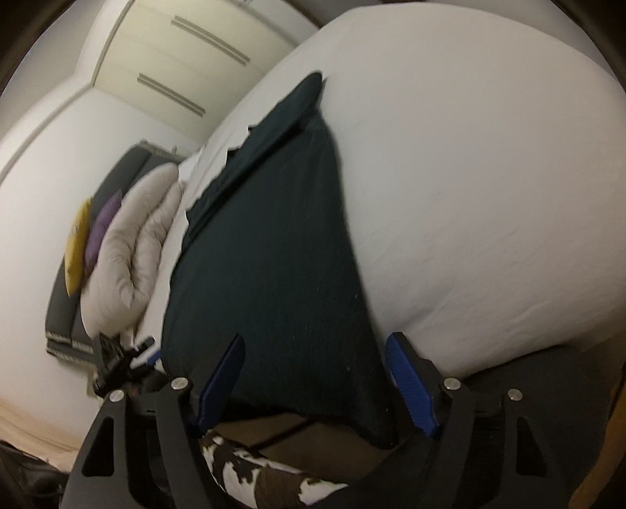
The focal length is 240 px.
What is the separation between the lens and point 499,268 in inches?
3.26

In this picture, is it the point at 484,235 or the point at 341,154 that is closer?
the point at 484,235

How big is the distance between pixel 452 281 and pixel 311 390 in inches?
3.93

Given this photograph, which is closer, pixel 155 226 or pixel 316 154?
pixel 316 154

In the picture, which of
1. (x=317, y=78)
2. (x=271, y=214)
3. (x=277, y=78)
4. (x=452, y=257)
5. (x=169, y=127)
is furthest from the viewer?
(x=169, y=127)

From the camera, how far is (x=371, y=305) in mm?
126

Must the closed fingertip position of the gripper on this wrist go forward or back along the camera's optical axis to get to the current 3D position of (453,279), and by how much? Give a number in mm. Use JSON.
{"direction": "back", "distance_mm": 30}

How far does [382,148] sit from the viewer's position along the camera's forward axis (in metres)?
0.155

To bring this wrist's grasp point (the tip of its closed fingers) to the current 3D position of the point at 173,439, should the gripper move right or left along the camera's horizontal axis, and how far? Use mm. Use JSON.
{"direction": "left", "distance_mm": 39}

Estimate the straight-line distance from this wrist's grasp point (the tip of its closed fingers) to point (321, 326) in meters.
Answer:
0.011

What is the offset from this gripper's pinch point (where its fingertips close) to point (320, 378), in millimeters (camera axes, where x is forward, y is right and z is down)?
(-1, 3, 25)

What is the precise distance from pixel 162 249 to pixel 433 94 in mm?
1103

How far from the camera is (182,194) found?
3.618 feet

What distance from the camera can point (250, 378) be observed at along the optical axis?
0.564 ft

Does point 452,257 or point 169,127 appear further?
point 169,127

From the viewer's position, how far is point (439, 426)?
54mm

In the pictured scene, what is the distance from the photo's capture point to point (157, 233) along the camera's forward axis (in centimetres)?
91.9

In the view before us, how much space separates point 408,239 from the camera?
0.121 meters

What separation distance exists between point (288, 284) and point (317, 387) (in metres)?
0.077

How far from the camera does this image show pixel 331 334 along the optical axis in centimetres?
13.2

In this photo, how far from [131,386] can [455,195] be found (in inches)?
22.31

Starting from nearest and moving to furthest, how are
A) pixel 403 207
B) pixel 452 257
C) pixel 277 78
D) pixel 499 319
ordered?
pixel 499 319
pixel 452 257
pixel 403 207
pixel 277 78

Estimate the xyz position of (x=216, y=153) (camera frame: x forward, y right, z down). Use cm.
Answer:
(80.8, -38.3, -46.3)

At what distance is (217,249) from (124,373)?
1.066ft

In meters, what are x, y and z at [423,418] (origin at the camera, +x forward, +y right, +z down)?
(0.063, 0.037, 0.049)

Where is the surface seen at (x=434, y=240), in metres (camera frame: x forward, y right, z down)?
(0.110, 0.061, -0.016)

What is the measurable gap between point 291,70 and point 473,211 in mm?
819
